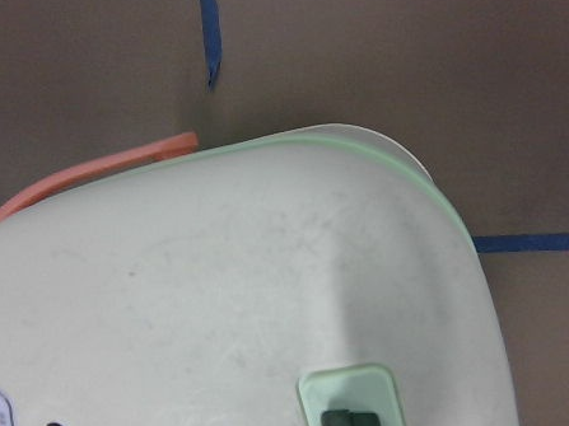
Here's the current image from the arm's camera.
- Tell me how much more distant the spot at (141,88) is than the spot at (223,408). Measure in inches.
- Around 6.9 in, I think.
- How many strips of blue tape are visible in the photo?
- Two strips
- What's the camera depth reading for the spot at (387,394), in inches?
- I'd estimate 6.4 in.
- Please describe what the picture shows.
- The picture shows a close view of a rounded white object with pale green trim and a salmon-coloured handle-like part, set against a brown surface marked with blue tape.
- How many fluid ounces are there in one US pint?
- There are 16 US fluid ounces in one US pint.
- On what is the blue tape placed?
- On the brown surface
